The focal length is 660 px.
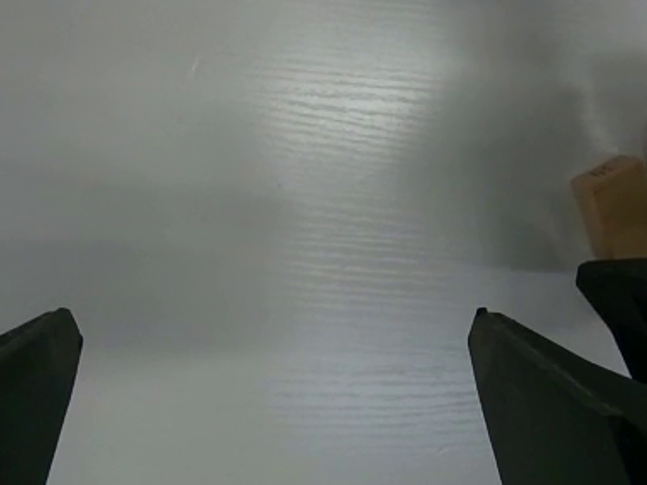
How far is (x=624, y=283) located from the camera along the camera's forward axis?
0.247m

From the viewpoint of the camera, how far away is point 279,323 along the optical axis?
26.4 cm

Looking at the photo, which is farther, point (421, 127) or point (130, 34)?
point (421, 127)

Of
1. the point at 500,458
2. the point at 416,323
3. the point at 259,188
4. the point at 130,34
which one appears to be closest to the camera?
the point at 500,458

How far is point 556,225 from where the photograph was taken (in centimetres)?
28.0

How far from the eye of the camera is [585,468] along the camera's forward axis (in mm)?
92

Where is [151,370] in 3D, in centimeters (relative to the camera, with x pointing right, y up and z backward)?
(-6.8, -5.0, -25.7)

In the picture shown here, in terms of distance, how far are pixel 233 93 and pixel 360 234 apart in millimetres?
73

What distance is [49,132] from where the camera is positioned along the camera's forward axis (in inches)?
9.04

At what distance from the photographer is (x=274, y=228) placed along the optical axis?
0.255 metres

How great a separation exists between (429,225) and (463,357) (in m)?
0.061

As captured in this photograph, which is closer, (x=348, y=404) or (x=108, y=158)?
(x=108, y=158)

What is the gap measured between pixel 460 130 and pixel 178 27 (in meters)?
0.114

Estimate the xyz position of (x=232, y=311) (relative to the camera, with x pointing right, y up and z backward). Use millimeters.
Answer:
(-36, -27, -259)

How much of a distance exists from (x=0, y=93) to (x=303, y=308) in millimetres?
136

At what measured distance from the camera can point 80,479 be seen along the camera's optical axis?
261mm

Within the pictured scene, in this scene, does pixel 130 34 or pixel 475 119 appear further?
pixel 475 119

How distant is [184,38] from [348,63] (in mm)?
60

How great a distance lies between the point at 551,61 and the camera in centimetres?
26.3

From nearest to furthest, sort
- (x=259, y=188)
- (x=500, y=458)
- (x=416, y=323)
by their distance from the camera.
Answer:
1. (x=500, y=458)
2. (x=259, y=188)
3. (x=416, y=323)

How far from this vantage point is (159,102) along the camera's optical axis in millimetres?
235

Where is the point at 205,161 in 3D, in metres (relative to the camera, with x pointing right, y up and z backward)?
(-0.044, 0.030, -0.243)
